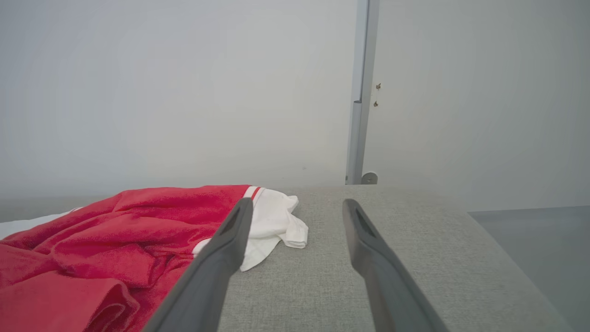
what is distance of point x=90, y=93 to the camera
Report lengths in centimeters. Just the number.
41.9

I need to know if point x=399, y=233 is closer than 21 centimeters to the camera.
No.

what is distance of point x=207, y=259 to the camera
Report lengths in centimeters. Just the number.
7.2

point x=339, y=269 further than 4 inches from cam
Yes.

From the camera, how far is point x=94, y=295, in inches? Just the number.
6.4

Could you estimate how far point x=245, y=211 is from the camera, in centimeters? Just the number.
9.4

